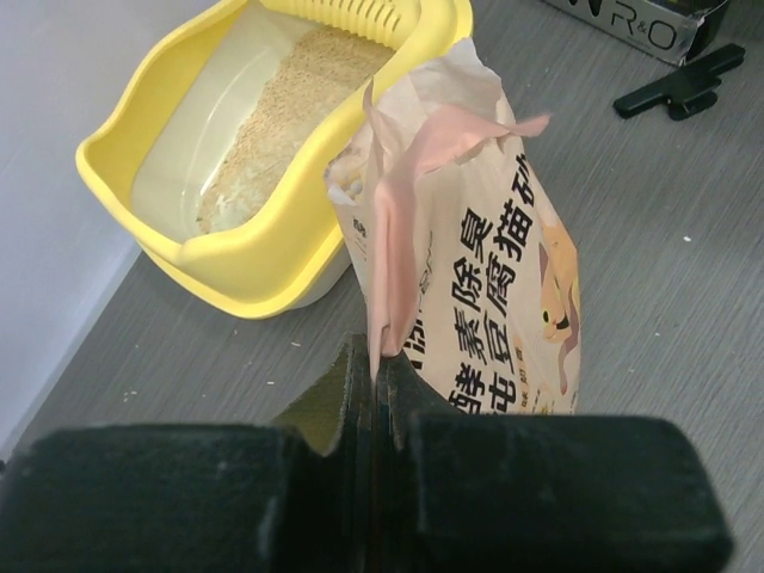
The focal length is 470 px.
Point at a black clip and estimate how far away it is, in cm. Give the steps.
Location: (685, 90)
Opposite edges: (675, 71), (696, 113)
Size in the image = √((696 - 675)² + (113 - 71)²) = 47 px
True size ≈ 4.1 cm
Depth = focal length · true size / size in the image = 470 · 4.1 / 47 = 41.0 cm
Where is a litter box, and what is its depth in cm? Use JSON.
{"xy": [152, 161], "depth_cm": 50.3}
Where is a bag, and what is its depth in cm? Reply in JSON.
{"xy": [462, 250], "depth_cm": 20.5}
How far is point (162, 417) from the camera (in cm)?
50.8
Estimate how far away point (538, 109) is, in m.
0.441
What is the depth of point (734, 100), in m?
0.380
